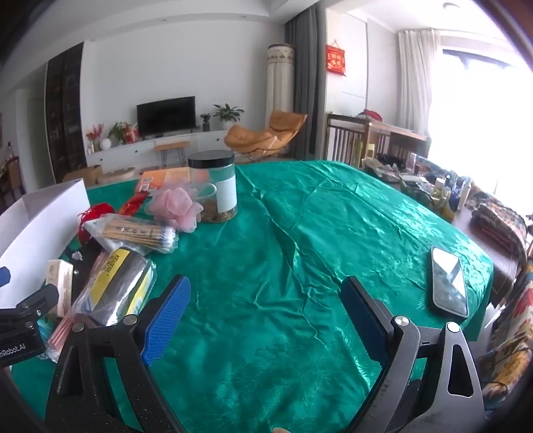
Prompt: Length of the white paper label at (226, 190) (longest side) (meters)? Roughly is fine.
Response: 0.05m

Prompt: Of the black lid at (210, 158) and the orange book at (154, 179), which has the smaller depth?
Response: the black lid

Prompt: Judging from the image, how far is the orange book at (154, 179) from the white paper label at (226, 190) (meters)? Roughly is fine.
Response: 0.29m

